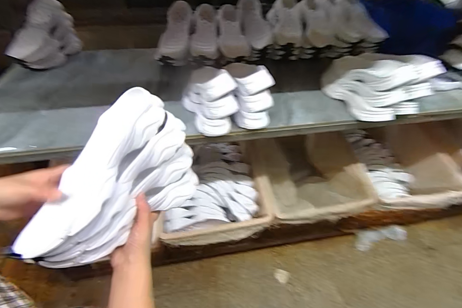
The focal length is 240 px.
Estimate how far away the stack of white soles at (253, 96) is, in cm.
66.3
